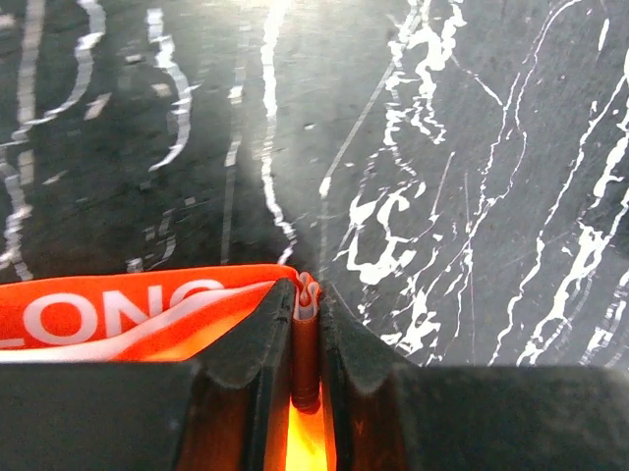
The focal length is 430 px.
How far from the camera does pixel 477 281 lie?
0.201 metres

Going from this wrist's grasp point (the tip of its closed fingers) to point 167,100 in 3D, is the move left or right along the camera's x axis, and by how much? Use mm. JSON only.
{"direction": "left", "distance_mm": 35}

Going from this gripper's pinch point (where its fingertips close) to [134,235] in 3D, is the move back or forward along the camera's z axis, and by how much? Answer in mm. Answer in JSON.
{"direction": "back", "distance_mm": 23}

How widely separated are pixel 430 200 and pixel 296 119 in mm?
66

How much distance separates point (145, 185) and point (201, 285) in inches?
1.38

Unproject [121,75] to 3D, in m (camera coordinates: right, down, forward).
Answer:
(-0.048, -0.040, 0.104)

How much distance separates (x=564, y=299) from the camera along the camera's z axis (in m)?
0.241

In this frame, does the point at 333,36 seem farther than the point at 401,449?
Yes

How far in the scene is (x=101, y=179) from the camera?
0.115m

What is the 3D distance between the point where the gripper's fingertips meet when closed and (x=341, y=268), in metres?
0.022

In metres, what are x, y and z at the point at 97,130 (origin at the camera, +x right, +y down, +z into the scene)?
(-0.056, -0.027, 0.108)

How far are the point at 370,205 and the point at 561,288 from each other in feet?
0.484

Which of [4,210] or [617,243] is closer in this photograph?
[4,210]

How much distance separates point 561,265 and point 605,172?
5.2cm

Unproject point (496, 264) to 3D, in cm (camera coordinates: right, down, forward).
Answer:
(8.6, 1.4, 20.0)

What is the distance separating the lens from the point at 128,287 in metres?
0.125

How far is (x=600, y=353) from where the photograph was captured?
300 millimetres

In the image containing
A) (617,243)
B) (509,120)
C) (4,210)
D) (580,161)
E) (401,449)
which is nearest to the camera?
(401,449)

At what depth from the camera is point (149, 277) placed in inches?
4.99

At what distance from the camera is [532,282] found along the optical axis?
219mm

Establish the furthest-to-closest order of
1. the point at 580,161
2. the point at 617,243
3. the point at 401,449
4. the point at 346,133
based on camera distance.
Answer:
the point at 617,243 → the point at 580,161 → the point at 346,133 → the point at 401,449

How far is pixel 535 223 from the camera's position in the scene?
195 millimetres

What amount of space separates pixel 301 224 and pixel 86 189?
0.066m

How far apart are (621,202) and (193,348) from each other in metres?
0.215

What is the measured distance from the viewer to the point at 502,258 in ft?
0.655

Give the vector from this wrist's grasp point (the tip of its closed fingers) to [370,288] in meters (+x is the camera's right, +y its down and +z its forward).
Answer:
(0.026, 0.003, 0.027)

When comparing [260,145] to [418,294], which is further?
[418,294]
